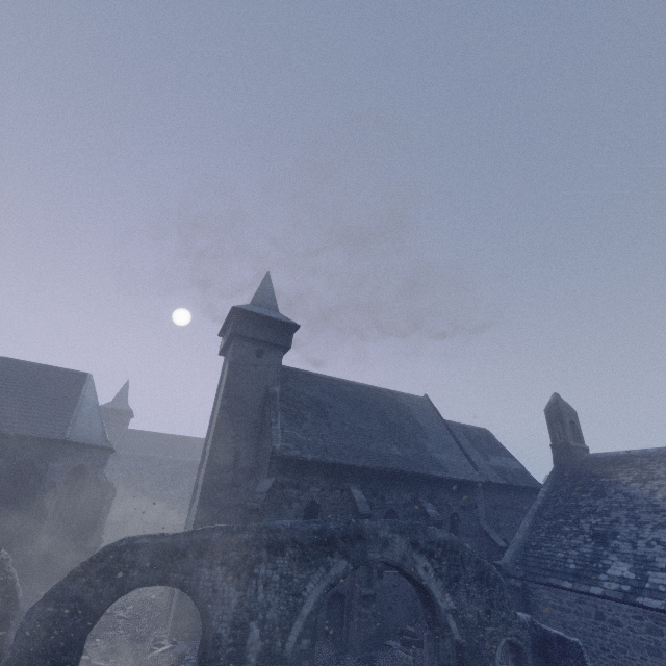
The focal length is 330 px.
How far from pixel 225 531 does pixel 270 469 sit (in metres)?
4.91

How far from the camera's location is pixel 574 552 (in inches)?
606

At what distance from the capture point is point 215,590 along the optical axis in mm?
9547

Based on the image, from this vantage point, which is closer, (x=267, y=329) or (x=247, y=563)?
(x=247, y=563)

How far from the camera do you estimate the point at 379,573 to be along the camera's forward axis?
15539mm

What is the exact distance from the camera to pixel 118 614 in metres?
15.4

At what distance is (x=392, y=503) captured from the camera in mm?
17250

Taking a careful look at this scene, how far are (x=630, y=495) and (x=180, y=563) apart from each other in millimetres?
19991

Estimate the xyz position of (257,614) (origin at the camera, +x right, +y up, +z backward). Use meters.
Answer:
(-2.20, -8.22, -9.72)

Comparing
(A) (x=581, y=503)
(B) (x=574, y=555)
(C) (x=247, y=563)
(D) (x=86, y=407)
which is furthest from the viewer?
(D) (x=86, y=407)

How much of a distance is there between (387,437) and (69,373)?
21.5 metres

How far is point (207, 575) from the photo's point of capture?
379 inches

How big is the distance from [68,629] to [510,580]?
17.8 metres

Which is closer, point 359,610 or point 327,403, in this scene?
point 359,610

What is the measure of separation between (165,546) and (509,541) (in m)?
19.7

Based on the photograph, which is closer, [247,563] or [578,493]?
[247,563]

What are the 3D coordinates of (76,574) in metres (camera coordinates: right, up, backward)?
(-6.64, -6.26, -8.62)

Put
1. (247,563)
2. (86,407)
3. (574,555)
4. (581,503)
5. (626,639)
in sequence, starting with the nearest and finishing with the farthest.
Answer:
(247,563)
(626,639)
(574,555)
(581,503)
(86,407)

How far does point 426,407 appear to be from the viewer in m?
25.3

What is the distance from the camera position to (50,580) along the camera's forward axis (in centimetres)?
1719

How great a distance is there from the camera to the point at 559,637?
12.1 m

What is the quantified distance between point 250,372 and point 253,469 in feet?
17.3

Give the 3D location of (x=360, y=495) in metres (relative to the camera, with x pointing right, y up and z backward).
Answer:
(1.33, -7.87, -16.09)
